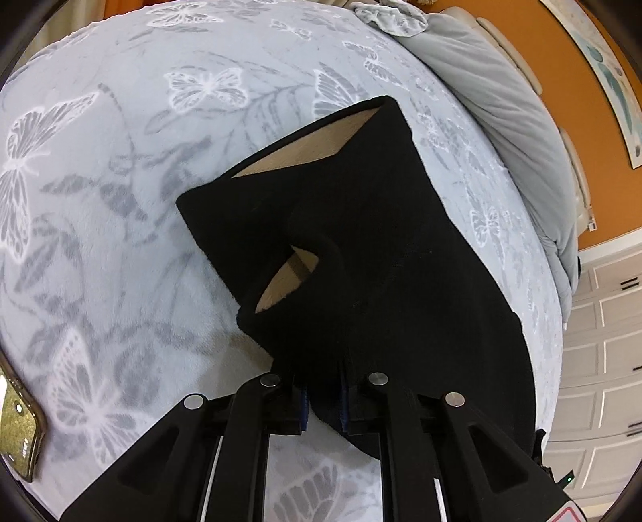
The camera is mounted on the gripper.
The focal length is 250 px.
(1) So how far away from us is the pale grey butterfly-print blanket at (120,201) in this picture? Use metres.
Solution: about 0.094 metres
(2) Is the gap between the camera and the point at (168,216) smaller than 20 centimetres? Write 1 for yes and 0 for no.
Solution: 1
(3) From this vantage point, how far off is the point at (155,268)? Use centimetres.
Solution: about 10.1 centimetres
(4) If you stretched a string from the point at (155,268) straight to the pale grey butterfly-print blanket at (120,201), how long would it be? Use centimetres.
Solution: about 4.3 centimetres
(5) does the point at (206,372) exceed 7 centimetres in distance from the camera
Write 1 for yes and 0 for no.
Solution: 1
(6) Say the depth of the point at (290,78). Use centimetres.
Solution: about 17.7 centimetres
